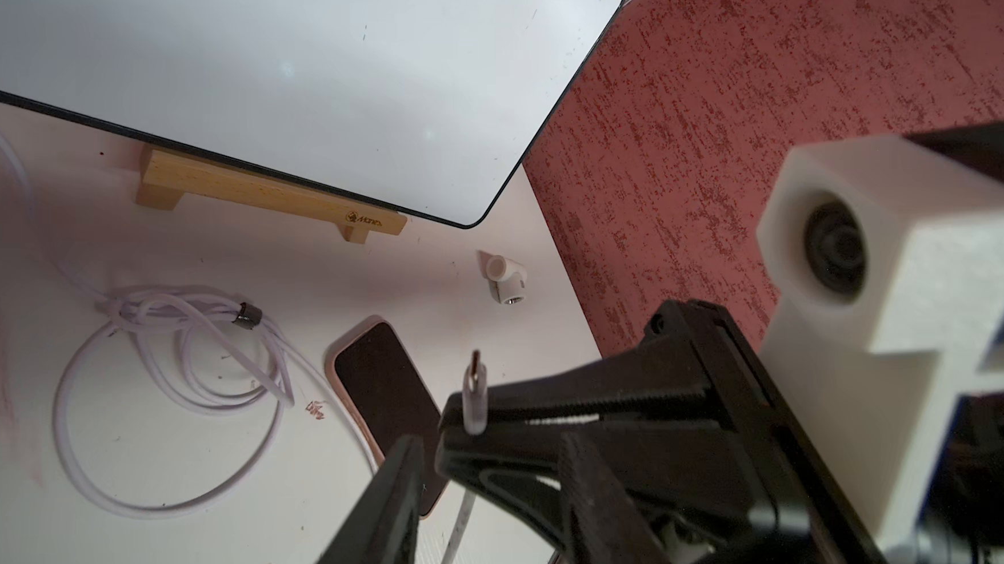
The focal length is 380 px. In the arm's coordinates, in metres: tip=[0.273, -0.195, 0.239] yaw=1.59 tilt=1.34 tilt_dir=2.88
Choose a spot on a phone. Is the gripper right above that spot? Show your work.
Phone: at (372, 374)
Going straight down, the gripper lands at: (166, 536)
Gap right in the picture ≈ 0.098 m
Gap up in the picture ≈ 0.114 m
Picture right, in the arm's axes = (cos(yaw), sin(yaw)) = (cos(1.59), sin(1.59)) = (-0.019, 1.000)
Picture up, in the arm's axes = (-sin(yaw), cos(yaw)) = (-1.000, -0.019)
Move = gap right × picture right + gap up × picture up = 0.098 × (-0.019, 1.000) + 0.114 × (-1.000, -0.019) = (-0.116, 0.096) m
New position = tip + move = (0.273, -0.195) + (-0.116, 0.096) = (0.157, -0.099) m
Distance to move = √((-0.116)² + 0.096²) = 0.151 m
Lined up (within 0.02 m)? 0.151 ≥ 0.02, so no
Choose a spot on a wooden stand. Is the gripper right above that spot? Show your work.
Wooden stand: at (174, 174)
Going straight down, the gripper lands at: (166, 536)
Gap right in the picture ≈ -0.091 m, after correcting for the viewing angle (in raw pixels, the point is right of the landing spot)
Gap up in the picture ≈ 0.155 m
Picture right, in the arm's axes = (cos(yaw), sin(yaw)) = (cos(1.59), sin(1.59)) = (-0.019, 1.000)
Picture up, in the arm's axes = (-sin(yaw), cos(yaw)) = (-1.000, -0.019)
Move = gap right × picture right + gap up × picture up = -0.091 × (-0.019, 1.000) + 0.155 × (-1.000, -0.019) = (-0.153, -0.094) m
New position = tip + move = (0.273, -0.195) + (-0.153, -0.094) = (0.120, -0.289) m
Distance to move = √((-0.153)² + (-0.094)²) = 0.180 m
Lined up (within 0.02 m)? 0.180 ≥ 0.02, so no
